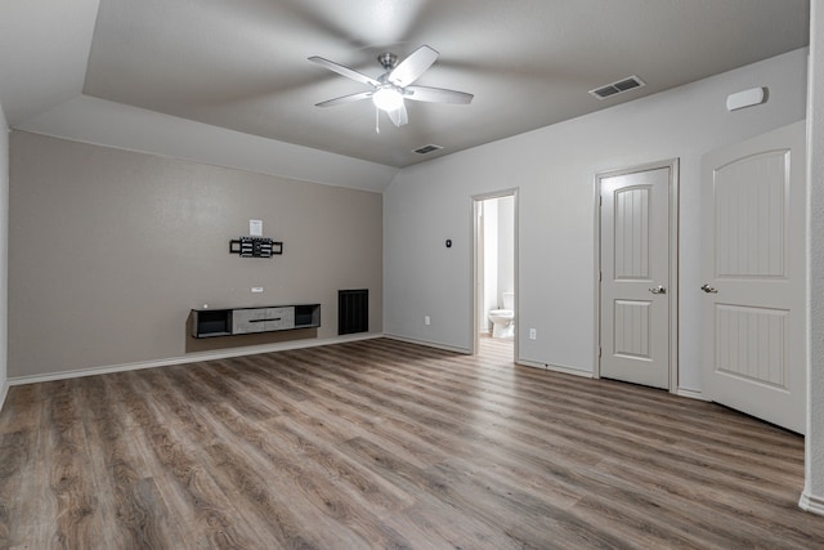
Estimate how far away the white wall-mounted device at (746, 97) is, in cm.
323.6
